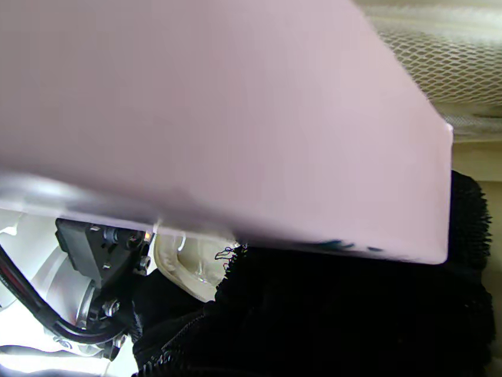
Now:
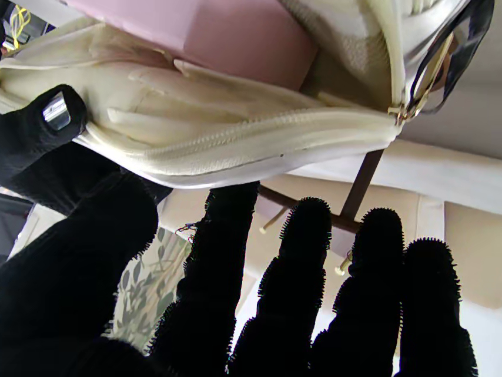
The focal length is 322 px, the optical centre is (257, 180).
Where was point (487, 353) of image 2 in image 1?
out of view
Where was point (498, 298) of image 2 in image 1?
out of view
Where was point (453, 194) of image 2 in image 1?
out of view
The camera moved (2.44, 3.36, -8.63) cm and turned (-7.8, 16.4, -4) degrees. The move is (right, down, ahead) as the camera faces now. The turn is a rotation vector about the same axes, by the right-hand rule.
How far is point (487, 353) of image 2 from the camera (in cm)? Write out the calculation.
In image 1: out of view, so can't triangulate
Estimated depth ≈ 38.2 cm
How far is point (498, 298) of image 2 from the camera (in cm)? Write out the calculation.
In image 1: out of view, so can't triangulate
Estimated depth ≈ 38.1 cm
